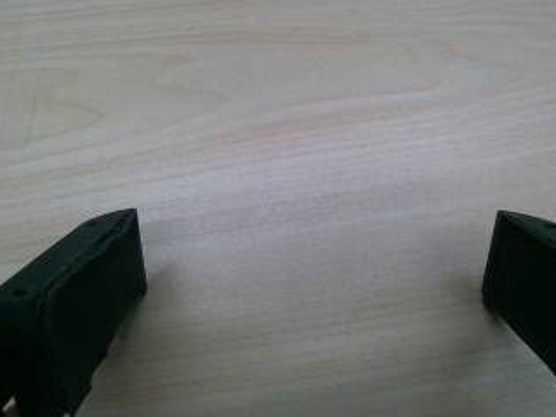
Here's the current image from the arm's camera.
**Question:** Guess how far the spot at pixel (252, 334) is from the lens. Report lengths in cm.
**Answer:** Approx. 9.6 cm.

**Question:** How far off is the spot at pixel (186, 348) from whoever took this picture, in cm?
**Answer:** Approx. 9.5 cm.

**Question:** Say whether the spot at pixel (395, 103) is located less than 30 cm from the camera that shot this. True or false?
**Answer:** True.

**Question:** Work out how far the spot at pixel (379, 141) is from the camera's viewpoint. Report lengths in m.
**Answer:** Approx. 0.122 m.

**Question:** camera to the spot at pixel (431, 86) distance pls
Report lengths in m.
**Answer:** Approx. 0.132 m.

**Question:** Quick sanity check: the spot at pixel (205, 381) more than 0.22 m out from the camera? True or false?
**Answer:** False.

